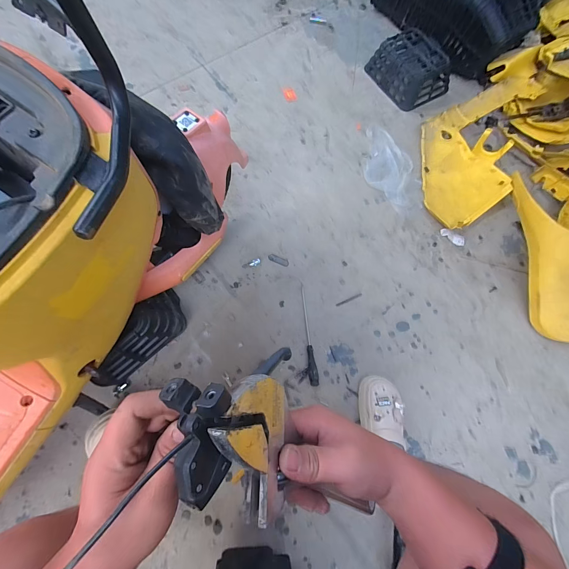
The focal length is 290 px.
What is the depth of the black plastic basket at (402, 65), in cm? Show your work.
Opposite edges: (383, 40), (439, 98)
Physical size ≈ 34.1 cm
Size in pixels = sqrt((439 - 383)^2 + (98 - 40)^2) = 81 px
Distance = focal length * physical size / size in pixels = 290 * 34.1 / 81 = 122.1 cm
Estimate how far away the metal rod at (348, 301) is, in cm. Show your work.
Opposite edges: (335, 306), (362, 293)
Physical size ≈ 9.4 cm
Size in pixels = sqrt((362 - 335)^2 + (306 - 293)^2) = 30 px
Distance = focal length * physical size / size in pixels = 290 * 9.4 / 30 = 90.9 cm
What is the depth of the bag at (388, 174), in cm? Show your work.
Opposite edges: (370, 127), (403, 212)
Physical size ≈ 34.9 cm
Size in pixels = sqrt((403 - 370)^2 + (212 - 127)^2) = 91 px
Distance = focal length * physical size / size in pixels = 290 * 34.9 / 91 = 111.2 cm
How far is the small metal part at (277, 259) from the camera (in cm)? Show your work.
Opposite edges: (268, 256), (288, 264)
Physical size ≈ 7.5 cm
Size in pixels = sqrt((288 - 268)^2 + (264 - 256)^2) = 22 px
Distance = focal length * physical size / size in pixels = 290 * 7.5 / 22 = 98.9 cm
